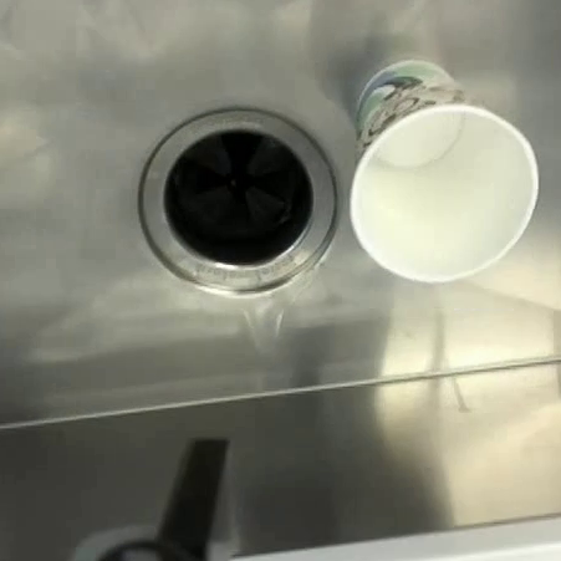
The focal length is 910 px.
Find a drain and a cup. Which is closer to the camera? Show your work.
Drain: pixel (236, 183), depth ≈ 56.3 cm
Cup: pixel (447, 171), depth ≈ 42.3 cm
Compare the depths: 42.3 < 56.3
Closer to the camera: cup
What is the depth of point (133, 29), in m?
0.473
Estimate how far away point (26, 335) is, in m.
0.580
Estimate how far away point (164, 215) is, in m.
0.543
